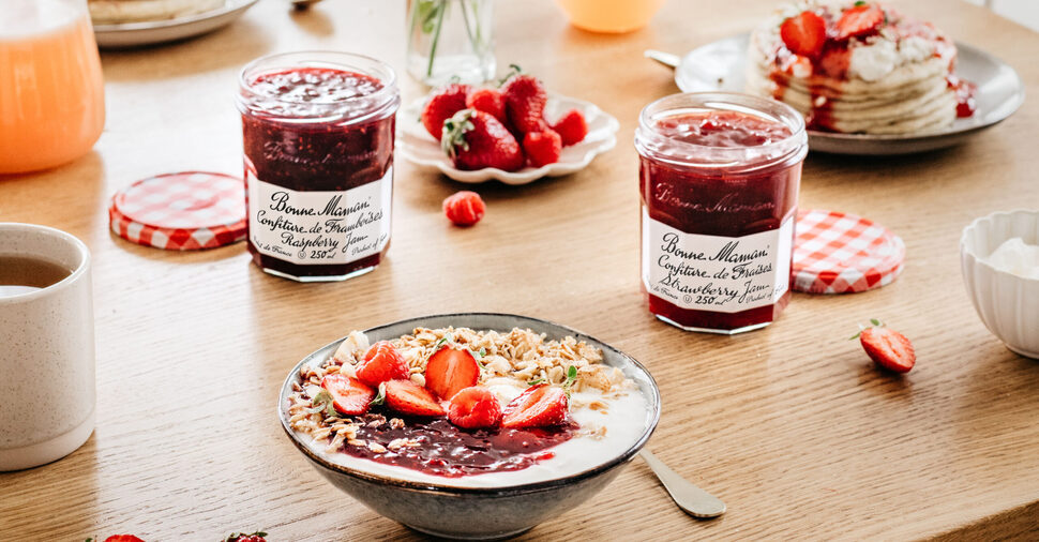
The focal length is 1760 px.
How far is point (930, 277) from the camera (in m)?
0.841
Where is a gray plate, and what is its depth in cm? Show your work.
Pixel: (970, 66)
Edge pixels: (675, 76), (1012, 111)
Span in pixels = sqrt((1012 - 675)^2 + (111 - 76)^2) = 339 px
True span: about 19.7 cm
Depth = focal length * true span / span in pixels = 1760 * 19.7 / 339 = 102.3 cm
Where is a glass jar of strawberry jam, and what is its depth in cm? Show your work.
Pixel: (719, 208)
Edge pixels: (717, 332), (721, 92)
Span in pixels = sqrt((721 - 717)^2 + (332 - 92)^2) = 240 px
True span: about 10.6 cm
Depth = focal length * true span / span in pixels = 1760 * 10.6 / 240 = 77.7 cm
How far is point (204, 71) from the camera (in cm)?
107.9
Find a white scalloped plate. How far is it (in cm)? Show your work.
Pixel: (555, 107)
Edge pixels: (396, 150), (615, 139)
Span in pixels = sqrt((615 - 396)^2 + (150 - 139)^2) = 219 px
True span: about 11.8 cm
Depth = focal length * true span / span in pixels = 1760 * 11.8 / 219 = 94.8 cm
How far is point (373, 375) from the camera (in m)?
0.690
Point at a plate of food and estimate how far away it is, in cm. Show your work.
Pixel: (503, 132)
Edge pixels: (401, 132), (615, 132)
Span in pixels = 615 - 401 = 214 px
True span: about 11.2 cm
Depth = focal length * true span / span in pixels = 1760 * 11.2 / 214 = 92.1 cm
